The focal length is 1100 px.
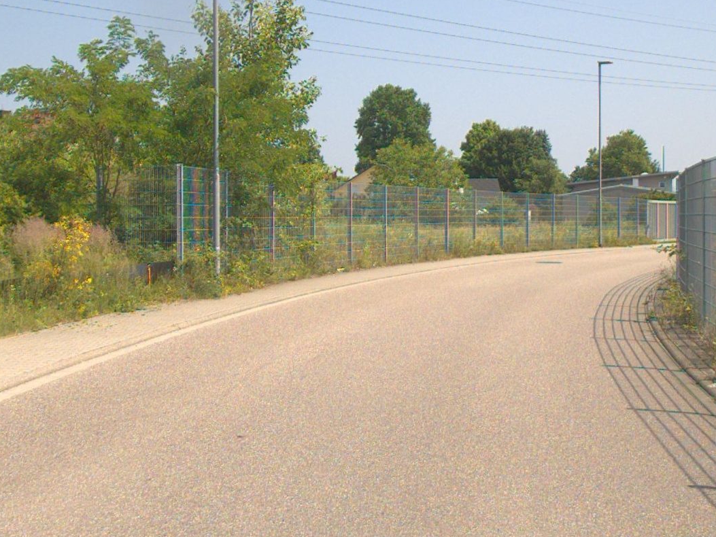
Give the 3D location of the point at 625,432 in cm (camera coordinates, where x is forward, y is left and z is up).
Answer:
(782, -190, -111)

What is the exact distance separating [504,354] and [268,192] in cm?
1192

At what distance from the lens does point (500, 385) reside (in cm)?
982

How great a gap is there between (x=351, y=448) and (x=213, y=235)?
12715 mm

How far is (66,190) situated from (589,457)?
1662 centimetres

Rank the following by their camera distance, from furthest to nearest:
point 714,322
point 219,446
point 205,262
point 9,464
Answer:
1. point 205,262
2. point 714,322
3. point 219,446
4. point 9,464

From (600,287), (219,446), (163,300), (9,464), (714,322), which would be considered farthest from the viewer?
(600,287)

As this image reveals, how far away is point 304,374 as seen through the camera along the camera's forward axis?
34.0 ft

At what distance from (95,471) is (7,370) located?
4.00 metres

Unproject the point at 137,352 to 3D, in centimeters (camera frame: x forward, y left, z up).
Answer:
(1174, 234, -84)

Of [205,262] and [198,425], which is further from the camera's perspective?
[205,262]

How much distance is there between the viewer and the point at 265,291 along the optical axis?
19535 mm

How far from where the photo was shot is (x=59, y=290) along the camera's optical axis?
14.4m

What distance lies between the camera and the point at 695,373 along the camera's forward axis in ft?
35.3

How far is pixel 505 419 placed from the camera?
823cm

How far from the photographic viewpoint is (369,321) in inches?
603

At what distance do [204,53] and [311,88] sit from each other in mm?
2382

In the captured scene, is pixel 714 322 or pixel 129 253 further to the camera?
pixel 129 253

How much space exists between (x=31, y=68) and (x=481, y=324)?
886 cm

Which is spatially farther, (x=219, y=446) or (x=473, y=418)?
(x=473, y=418)

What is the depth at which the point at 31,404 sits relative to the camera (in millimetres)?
8645

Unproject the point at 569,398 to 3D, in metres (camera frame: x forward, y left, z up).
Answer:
(9.19, -1.76, -1.03)

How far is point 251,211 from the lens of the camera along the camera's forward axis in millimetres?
22477
